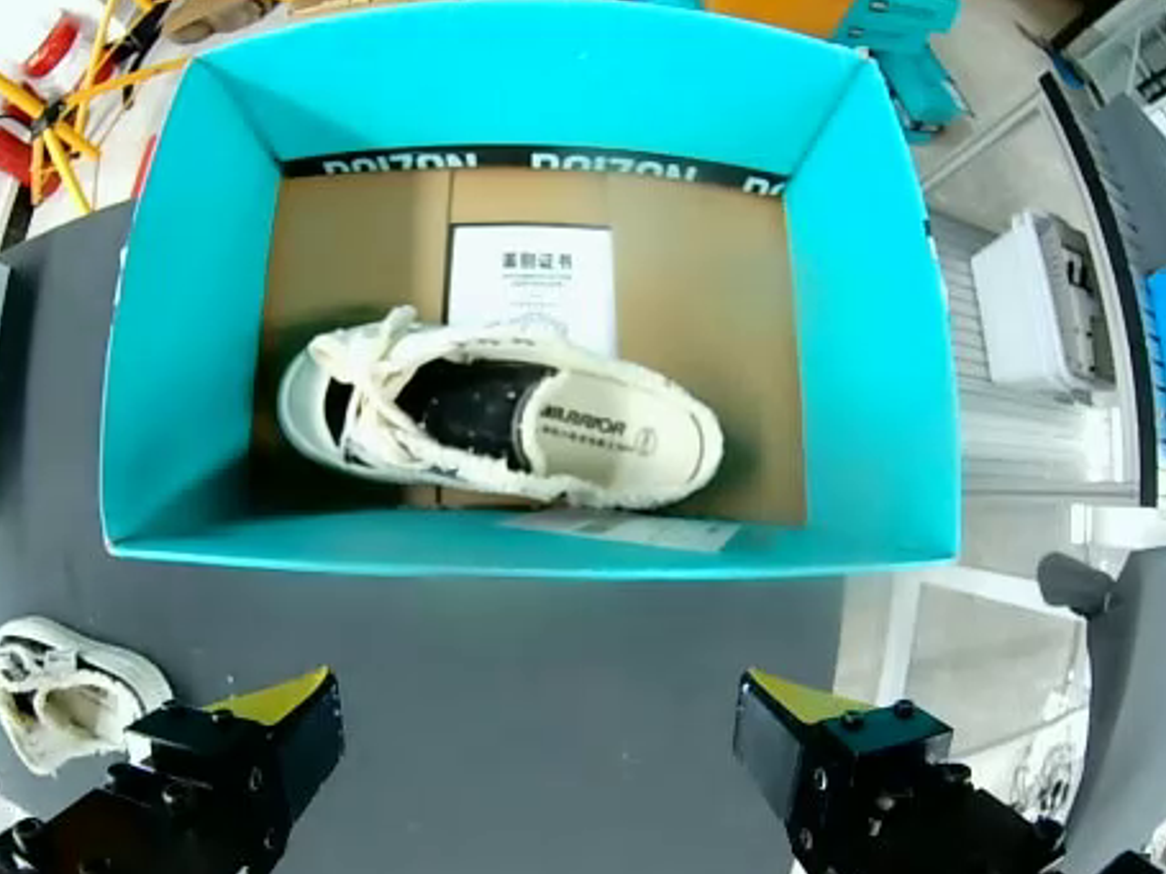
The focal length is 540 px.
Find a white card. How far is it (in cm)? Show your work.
Pixel: (516, 275)
Edge pixels: (449, 290), (613, 290)
Apparent size = 613 - 449 = 164 px
Real size ≈ 11.1 cm
Depth = focal length × real size / apparent size = 540 × 11.1 / 164 = 36.5 cm
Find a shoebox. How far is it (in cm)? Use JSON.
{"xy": [311, 193], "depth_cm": 33.8}
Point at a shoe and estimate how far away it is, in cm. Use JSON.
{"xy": [503, 408], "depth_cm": 26.4}
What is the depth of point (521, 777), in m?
0.35
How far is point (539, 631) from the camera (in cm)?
34.9
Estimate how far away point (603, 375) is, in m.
0.29
